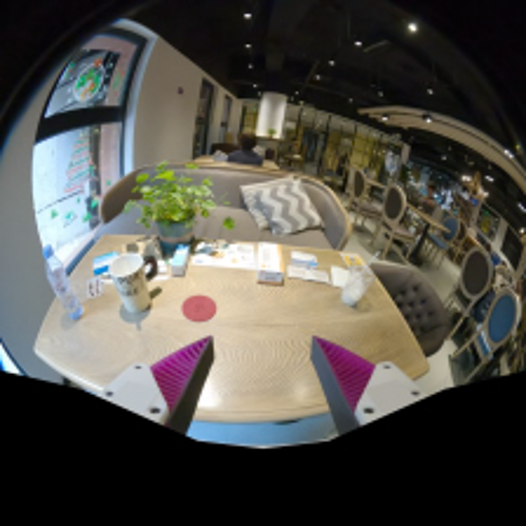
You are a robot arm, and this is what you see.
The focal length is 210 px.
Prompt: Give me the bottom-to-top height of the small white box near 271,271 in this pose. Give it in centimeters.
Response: 5.7 cm.

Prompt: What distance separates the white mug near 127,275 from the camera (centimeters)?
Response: 36.6 cm.

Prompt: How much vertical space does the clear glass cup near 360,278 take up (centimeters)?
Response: 11.5 cm.

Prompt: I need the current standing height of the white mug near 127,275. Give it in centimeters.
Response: 12.8 cm.

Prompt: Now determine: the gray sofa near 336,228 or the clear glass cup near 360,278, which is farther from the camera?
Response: The gray sofa.

